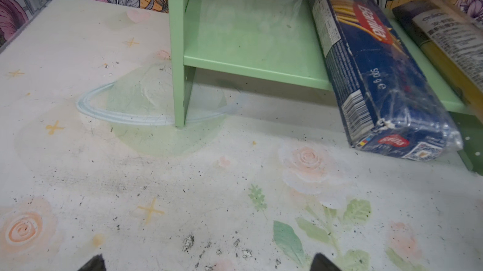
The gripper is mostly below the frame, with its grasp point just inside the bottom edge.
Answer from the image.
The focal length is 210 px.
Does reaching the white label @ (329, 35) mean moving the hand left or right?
right
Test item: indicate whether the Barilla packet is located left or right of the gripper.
right
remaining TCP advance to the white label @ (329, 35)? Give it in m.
0.200 m
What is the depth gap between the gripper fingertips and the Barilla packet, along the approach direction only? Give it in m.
0.086 m
